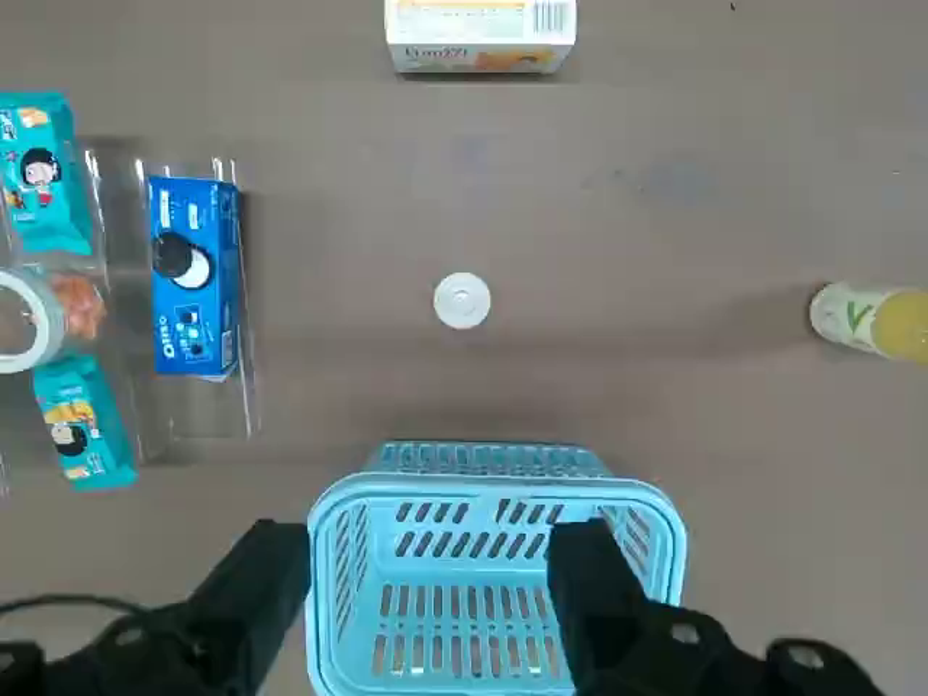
Estimate how far from the lens the teal snack pack at pixel x=44, y=184 is.
a) 436 mm
b) 812 mm

a

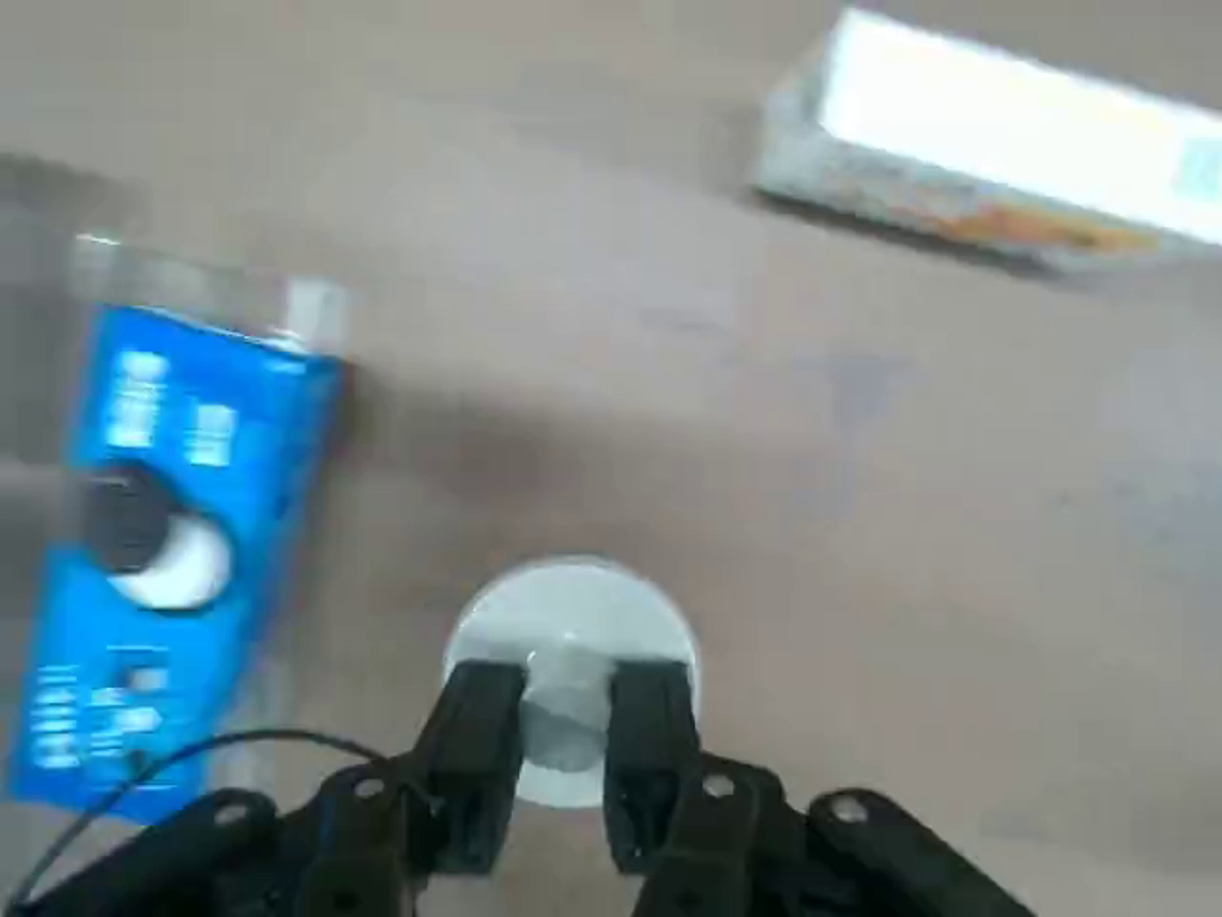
Estimate how far from the lens the blue Oreo box at pixel x=201, y=425 is.
a) 239 mm
b) 160 mm

a

